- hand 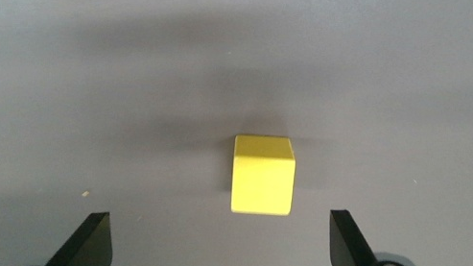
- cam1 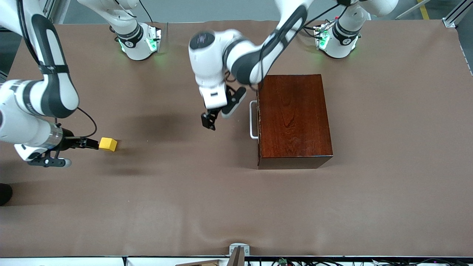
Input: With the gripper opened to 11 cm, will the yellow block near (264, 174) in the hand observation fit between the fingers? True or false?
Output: True
